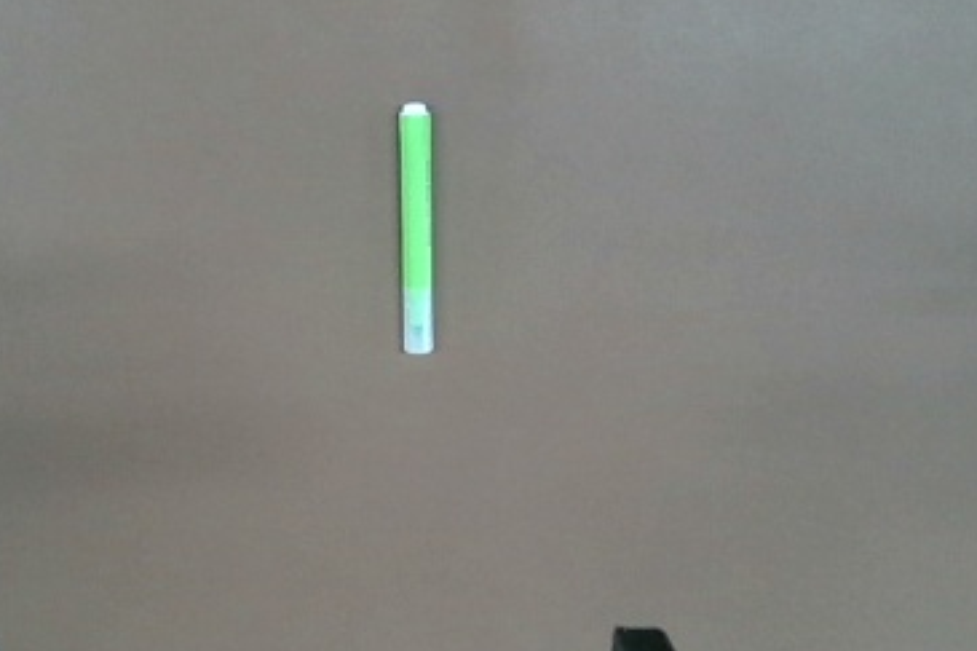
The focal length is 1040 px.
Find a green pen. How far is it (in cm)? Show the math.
Position in the image: (416, 119)
Endpoints: (416, 103), (416, 352)
Apparent size = 352 - 103 = 249 px
Actual size ~ 13.3 cm
Depth = focal length * actual size / apparent size = 1040 * 13.3 / 249 = 55.6 cm
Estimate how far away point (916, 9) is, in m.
0.542
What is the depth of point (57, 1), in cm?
53.1
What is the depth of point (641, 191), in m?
0.554
